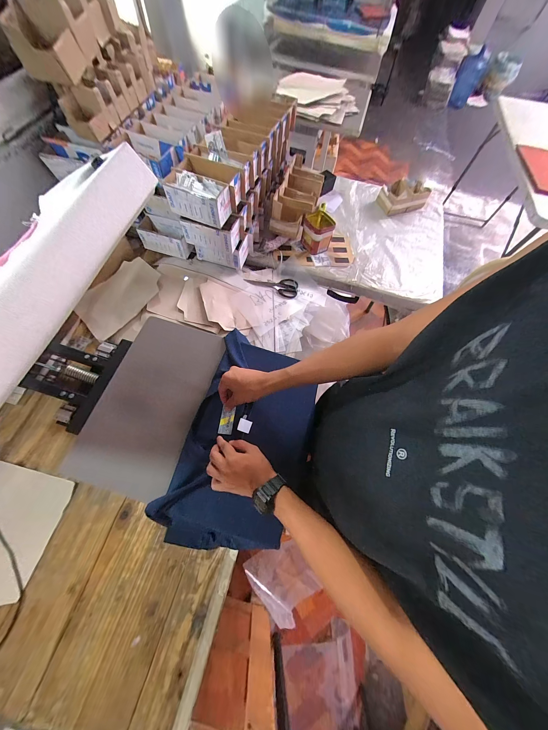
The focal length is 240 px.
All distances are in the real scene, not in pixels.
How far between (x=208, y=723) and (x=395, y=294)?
46.33 inches

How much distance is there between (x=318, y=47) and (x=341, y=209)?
39.32 inches

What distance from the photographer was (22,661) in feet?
1.529

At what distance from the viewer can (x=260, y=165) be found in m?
0.746

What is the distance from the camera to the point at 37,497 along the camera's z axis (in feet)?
1.861

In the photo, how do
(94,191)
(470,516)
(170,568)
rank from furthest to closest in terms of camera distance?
(170,568) → (94,191) → (470,516)

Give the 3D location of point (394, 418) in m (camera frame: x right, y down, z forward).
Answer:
(0.131, 0.058, 0.261)

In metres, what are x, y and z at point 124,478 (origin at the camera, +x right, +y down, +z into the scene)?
(-0.299, 0.228, 0.483)

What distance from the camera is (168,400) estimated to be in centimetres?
55.5

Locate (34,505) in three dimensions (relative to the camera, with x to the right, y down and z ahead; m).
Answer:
(-0.558, 0.327, 0.562)

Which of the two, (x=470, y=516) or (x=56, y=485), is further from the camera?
(x=56, y=485)

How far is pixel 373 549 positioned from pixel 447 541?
0.123 m

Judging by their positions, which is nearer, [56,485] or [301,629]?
[56,485]

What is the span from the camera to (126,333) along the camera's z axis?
0.708 meters

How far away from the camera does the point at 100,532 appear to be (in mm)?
550

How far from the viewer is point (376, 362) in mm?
384

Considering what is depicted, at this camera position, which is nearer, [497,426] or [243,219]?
[497,426]

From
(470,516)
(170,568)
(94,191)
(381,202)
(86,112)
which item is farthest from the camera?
(381,202)

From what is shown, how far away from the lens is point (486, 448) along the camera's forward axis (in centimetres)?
17.9

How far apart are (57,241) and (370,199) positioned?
3.950 ft

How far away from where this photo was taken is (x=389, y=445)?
0.256m

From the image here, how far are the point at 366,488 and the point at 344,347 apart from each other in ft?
0.688

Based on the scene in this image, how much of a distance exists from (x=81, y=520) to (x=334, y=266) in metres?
1.002
